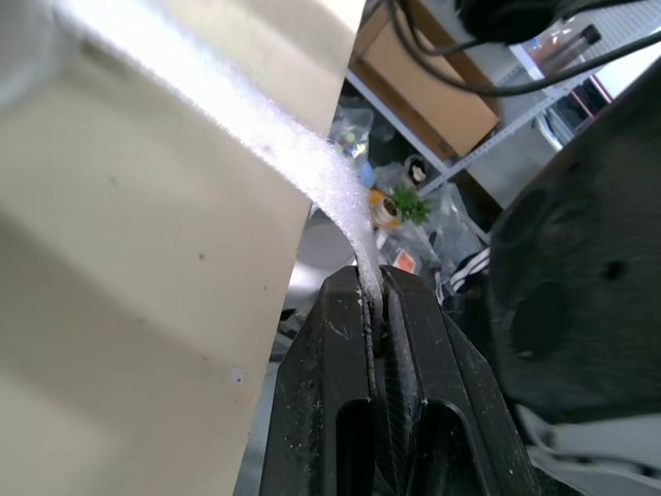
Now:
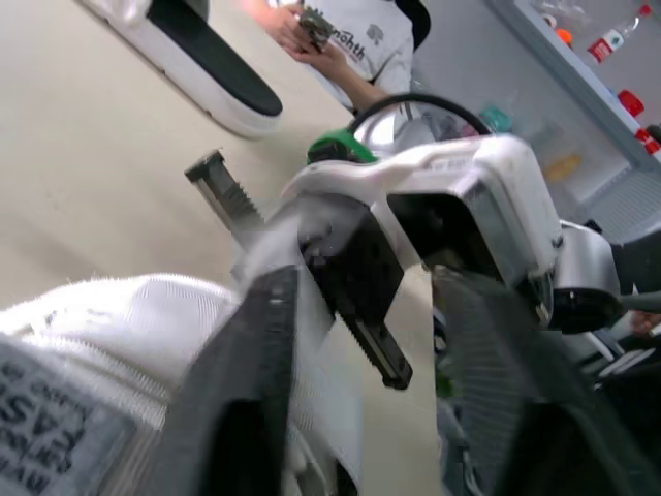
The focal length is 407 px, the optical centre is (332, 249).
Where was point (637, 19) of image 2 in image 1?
out of view
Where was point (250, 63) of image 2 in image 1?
out of view
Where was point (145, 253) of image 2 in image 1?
out of view
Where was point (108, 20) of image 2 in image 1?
out of view
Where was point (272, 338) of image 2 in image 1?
on the gripper
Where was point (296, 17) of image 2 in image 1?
out of view
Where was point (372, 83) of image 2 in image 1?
out of view
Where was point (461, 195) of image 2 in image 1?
out of view
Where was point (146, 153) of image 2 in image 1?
out of view
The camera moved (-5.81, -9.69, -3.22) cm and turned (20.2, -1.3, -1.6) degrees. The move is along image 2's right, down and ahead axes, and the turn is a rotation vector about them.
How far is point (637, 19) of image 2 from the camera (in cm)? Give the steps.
Same point in image 1: out of view, so can't triangulate
Estimated depth ≈ 113.6 cm
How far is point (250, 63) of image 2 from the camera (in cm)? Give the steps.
Same point in image 1: out of view, so can't triangulate
Estimated depth ≈ 43.7 cm
